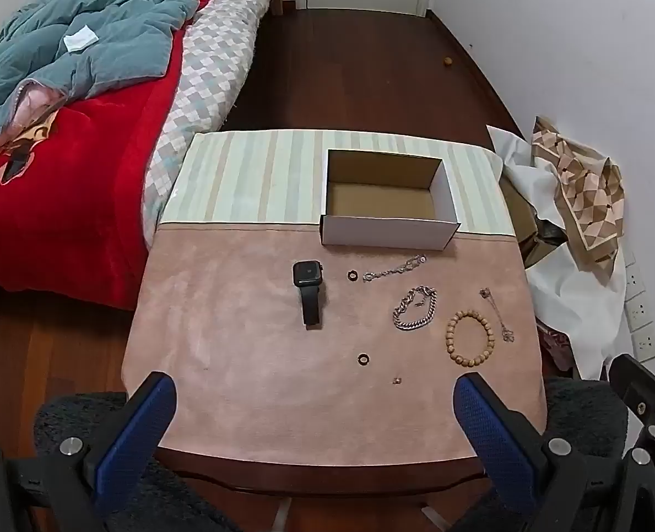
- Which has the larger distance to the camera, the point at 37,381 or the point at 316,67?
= point at 316,67
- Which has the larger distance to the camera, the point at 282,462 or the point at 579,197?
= point at 579,197
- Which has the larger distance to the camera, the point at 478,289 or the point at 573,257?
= point at 573,257
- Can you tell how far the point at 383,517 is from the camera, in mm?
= 655
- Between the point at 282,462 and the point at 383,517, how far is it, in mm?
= 540
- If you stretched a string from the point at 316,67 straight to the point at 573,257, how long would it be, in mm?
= 1400
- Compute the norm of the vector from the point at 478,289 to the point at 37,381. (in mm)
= 1201
